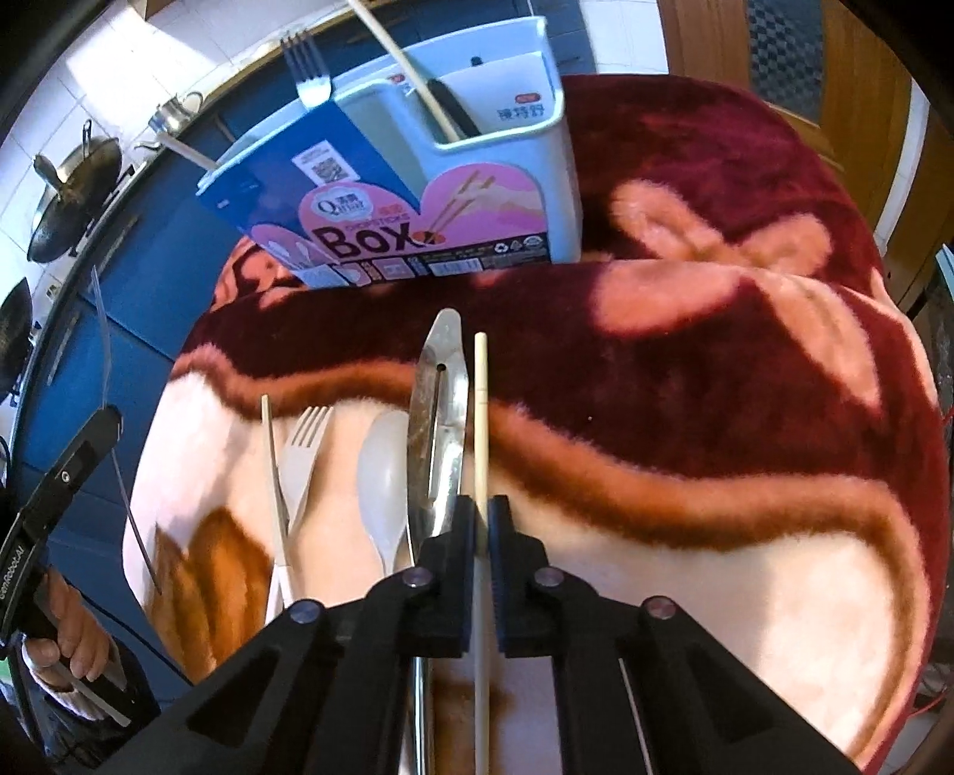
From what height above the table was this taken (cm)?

12.2

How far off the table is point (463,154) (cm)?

6.4

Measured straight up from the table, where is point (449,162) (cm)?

6.3

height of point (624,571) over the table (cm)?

0.0

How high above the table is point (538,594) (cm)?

3.8

